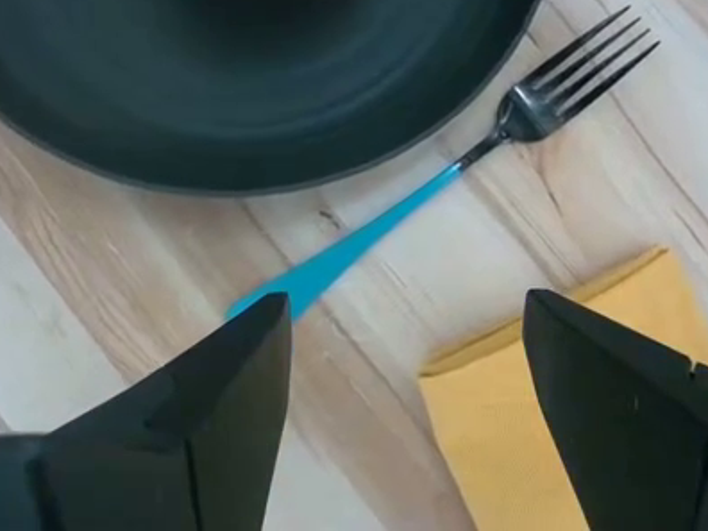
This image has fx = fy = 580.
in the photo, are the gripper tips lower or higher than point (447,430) In the photo, the gripper tips appear higher than point (447,430).
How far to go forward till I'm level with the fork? Around 15.1 cm forward.
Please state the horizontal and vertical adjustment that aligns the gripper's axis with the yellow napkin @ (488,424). Shift 3.9 cm right and 9.2 cm down.
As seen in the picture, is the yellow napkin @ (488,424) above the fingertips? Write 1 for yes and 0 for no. 0.
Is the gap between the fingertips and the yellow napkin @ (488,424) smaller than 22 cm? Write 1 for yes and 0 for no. 1
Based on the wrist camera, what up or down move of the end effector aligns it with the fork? Should be 1.7 cm up.
